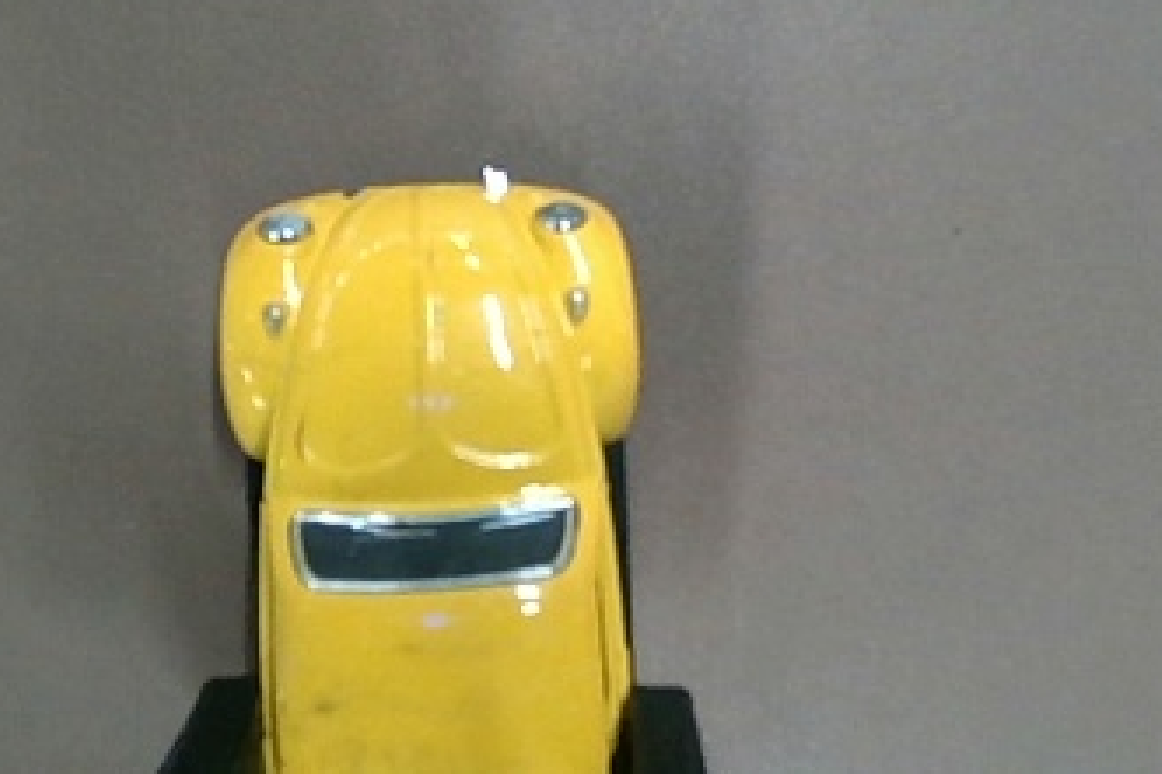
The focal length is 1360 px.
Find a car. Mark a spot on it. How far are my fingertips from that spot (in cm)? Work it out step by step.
Where the fingertips would meet: at (455, 761), depth ≈ 16.4 cm
Car: at (435, 541), depth ≈ 13.9 cm
Forward = object depth − fingertip depth = 13.9 − 16.4 = -2.5 cm
Right of the fingertips ≈ 0.0 cm
Down from the fingertips ≈ -3.2 cm
Straight-line distance = √(forward² + right² + down²) = √((-2.5)² + 0.0² + (-3.2)²) = 4.1 cm
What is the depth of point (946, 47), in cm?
17.6
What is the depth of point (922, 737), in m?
0.181
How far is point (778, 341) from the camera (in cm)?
17.6
